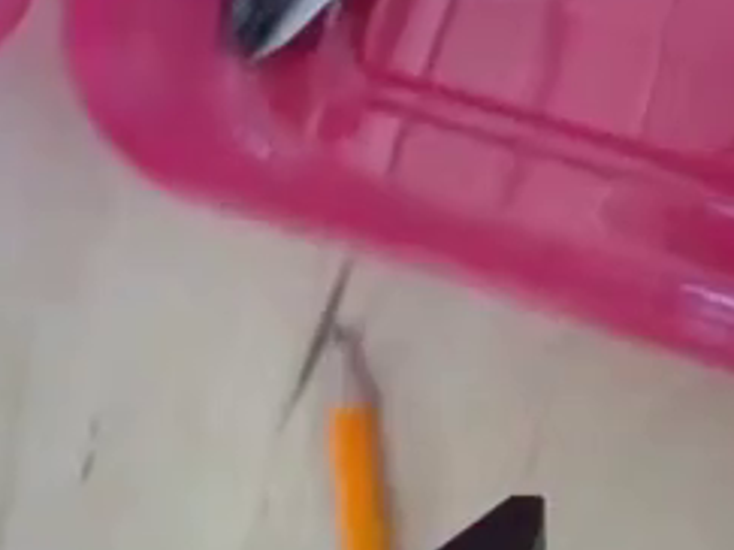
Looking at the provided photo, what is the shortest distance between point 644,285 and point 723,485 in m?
0.04

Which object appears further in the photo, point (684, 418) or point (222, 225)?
point (222, 225)

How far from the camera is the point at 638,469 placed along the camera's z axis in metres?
0.16

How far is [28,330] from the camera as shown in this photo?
19.7cm

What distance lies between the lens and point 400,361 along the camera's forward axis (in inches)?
6.80

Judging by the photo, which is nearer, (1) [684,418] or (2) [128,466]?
(1) [684,418]

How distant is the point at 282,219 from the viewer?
180 millimetres

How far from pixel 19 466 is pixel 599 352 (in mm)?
112

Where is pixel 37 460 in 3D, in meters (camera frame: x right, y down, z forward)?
(-0.060, 0.035, 0.197)

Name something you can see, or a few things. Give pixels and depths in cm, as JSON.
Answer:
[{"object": "orange pencil", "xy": [360, 491], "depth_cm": 17.2}]

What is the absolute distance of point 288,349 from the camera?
0.589ft

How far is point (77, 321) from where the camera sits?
7.63 inches

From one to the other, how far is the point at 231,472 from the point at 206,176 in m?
0.05

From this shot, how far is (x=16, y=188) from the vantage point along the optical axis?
0.650 ft

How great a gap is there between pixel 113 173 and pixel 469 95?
67 millimetres

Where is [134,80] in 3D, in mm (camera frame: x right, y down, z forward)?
(-40, -34, 188)

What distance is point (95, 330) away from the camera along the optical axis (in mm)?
193
